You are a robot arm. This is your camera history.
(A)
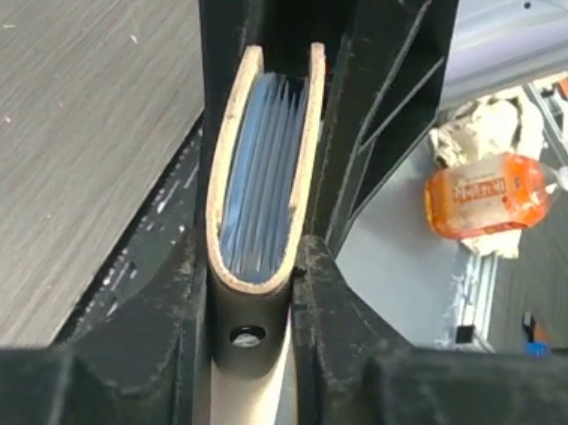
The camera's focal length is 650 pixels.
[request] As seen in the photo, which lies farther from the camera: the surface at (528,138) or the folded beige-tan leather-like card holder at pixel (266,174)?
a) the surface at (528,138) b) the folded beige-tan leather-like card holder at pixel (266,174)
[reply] a)
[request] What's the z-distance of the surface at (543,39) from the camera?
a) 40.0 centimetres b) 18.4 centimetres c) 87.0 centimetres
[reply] c)
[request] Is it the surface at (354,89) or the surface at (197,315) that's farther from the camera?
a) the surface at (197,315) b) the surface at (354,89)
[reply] b)
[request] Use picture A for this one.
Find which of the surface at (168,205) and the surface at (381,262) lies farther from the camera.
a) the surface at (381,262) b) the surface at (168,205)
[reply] a)
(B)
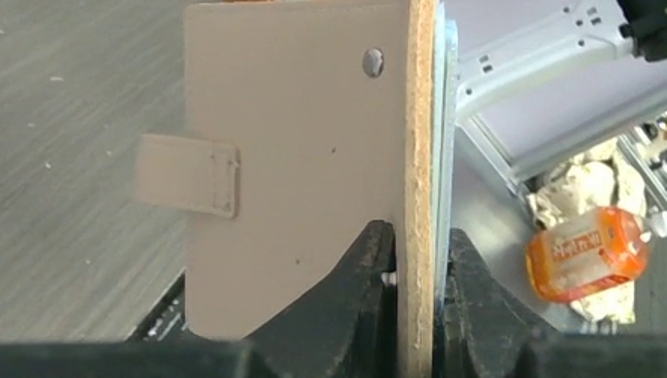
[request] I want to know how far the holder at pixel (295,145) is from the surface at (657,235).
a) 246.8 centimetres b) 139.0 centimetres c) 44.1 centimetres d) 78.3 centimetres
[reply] d)
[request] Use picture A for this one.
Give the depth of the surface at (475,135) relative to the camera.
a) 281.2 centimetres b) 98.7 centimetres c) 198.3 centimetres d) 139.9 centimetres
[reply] b)
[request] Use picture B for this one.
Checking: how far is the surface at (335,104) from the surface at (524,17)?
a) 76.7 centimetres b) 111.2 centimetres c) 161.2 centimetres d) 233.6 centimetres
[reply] a)
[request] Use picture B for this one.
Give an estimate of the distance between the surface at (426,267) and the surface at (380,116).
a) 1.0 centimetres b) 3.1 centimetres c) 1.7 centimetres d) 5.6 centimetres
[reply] d)
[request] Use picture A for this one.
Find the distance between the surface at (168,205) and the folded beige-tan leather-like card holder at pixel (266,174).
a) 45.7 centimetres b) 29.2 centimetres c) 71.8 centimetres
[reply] a)
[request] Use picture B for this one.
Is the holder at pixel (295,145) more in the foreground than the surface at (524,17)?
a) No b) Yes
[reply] b)
